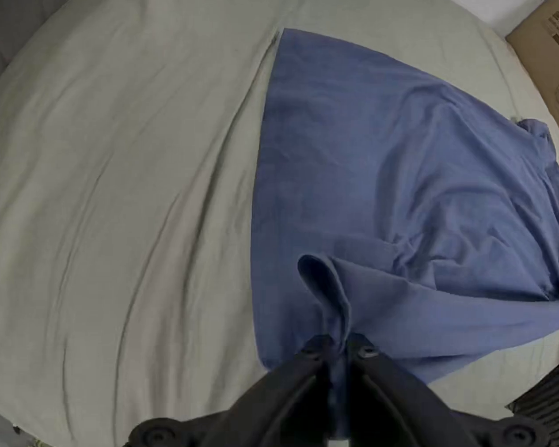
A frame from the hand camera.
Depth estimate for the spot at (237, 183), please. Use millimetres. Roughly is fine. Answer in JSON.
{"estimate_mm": 199}

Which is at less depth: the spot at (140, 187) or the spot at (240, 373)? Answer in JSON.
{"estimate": "spot at (240, 373)"}

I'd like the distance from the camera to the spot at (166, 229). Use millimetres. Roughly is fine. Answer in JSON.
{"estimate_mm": 181}

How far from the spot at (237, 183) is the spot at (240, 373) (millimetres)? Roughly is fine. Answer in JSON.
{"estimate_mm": 142}

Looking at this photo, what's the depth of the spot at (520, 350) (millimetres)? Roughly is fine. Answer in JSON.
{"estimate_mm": 184}

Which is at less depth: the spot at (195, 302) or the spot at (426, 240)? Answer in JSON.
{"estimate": "spot at (195, 302)"}

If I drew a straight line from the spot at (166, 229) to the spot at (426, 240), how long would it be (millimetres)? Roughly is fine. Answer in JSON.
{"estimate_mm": 218}

